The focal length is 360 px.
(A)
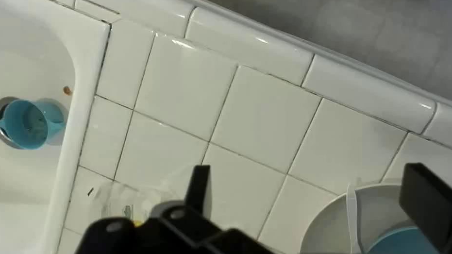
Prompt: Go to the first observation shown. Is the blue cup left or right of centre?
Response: left

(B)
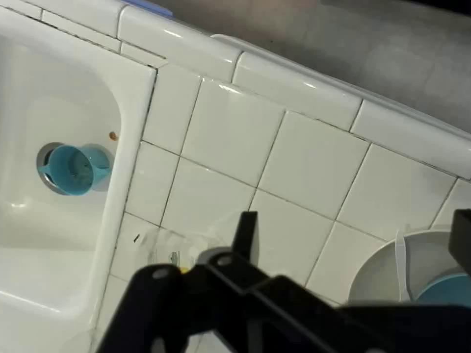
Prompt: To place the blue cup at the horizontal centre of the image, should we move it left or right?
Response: right

